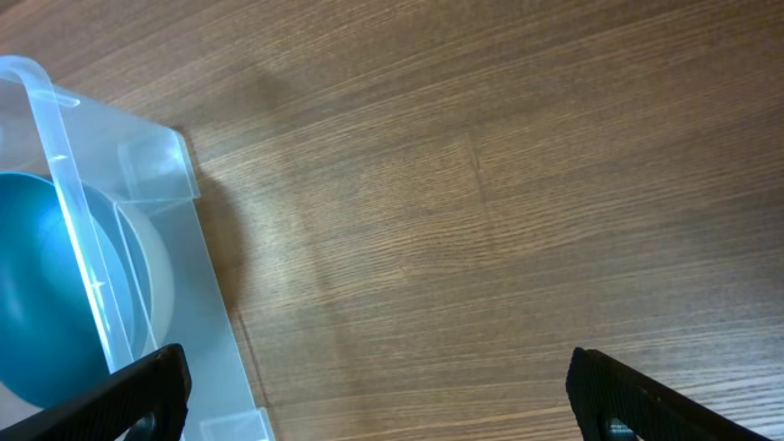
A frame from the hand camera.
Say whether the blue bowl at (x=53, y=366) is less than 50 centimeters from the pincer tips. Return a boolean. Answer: True
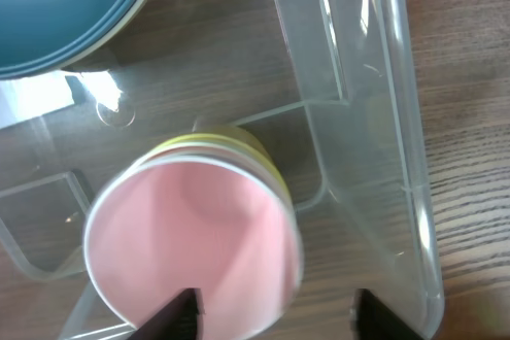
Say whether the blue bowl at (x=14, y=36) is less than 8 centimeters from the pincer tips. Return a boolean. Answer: False
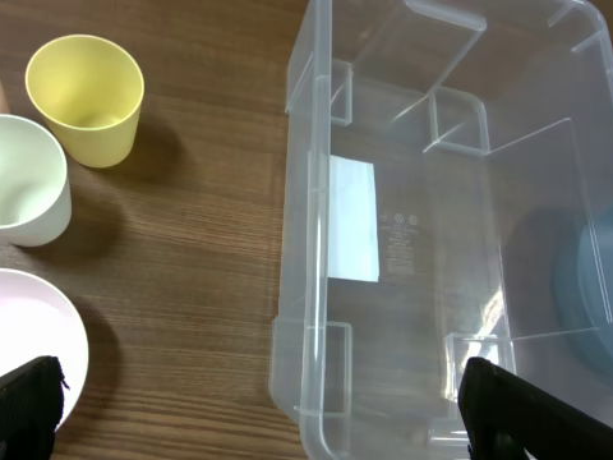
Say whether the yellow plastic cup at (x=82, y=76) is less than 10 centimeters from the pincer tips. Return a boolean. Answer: False
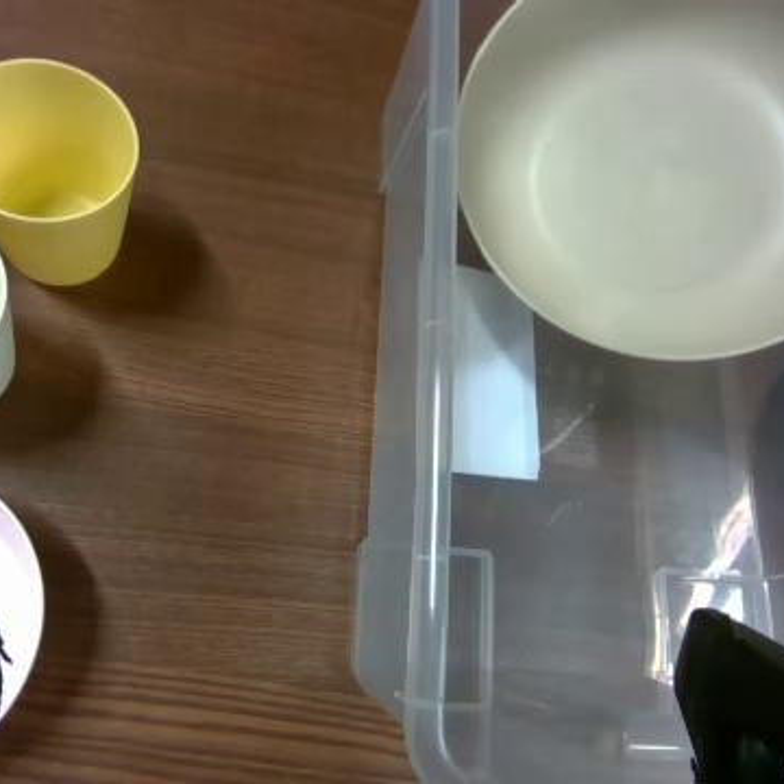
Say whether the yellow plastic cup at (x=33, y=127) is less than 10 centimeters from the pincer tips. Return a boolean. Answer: False
